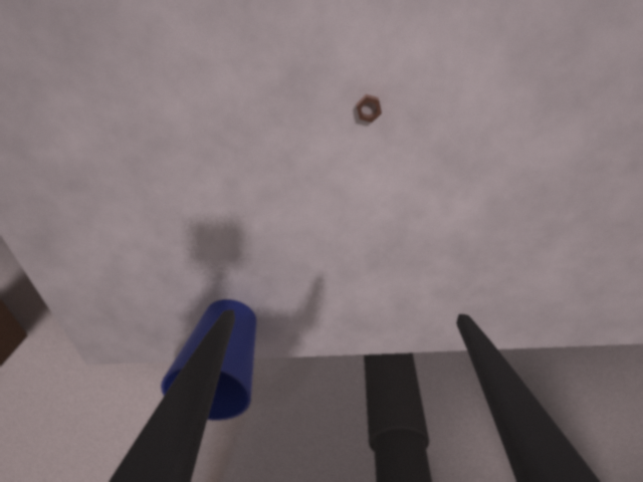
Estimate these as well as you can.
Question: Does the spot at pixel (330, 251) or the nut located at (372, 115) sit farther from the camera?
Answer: the spot at pixel (330, 251)

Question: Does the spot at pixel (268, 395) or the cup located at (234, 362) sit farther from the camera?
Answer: the spot at pixel (268, 395)

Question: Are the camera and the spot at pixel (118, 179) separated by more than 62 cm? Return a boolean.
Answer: false

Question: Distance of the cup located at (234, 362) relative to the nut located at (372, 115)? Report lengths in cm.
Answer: 27 cm

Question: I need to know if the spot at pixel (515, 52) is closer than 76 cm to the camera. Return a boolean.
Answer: true

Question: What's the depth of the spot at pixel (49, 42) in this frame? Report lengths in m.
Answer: 0.32 m

